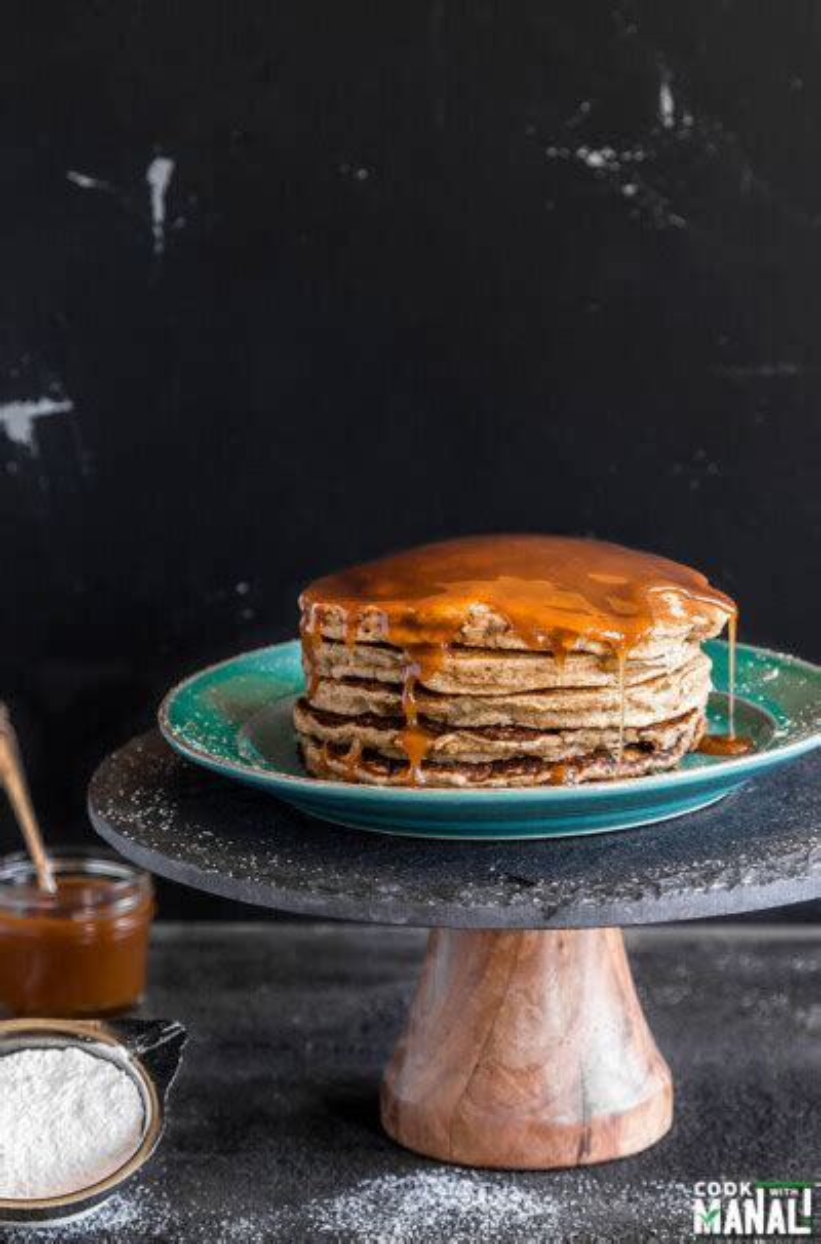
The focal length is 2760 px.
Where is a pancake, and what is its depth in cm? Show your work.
Position in the image: (507, 664)
Edge pixels: (306, 676), (733, 631)
Size in the image = √((733 − 306)² + (676 − 631)²) = 429 px
Physical size ≈ 14.0 cm
Distance from the camera = focal length × physical size ÷ size in the image = 2760 × 14.0 ÷ 429 = 90.1 cm
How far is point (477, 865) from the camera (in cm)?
89.3
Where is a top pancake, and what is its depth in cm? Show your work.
Position in the image: (518, 598)
Edge pixels: (300, 598), (731, 602)
Size in the image = √((731 − 300)² + (602 − 598)²) = 431 px
Physical size ≈ 14.1 cm
Distance from the camera = focal length × physical size ÷ size in the image = 2760 × 14.1 ÷ 431 = 90.3 cm
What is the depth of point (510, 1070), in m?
0.962
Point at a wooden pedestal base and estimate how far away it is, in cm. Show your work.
Position in the image: (526, 1054)
Edge pixels: (395, 1054), (659, 1054)
Size in the image = 659 − 395 = 264 px
Physical size ≈ 9.3 cm
Distance from the camera = focal length × physical size ÷ size in the image = 2760 × 9.3 ÷ 264 = 97.2 cm
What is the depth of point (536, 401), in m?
1.148
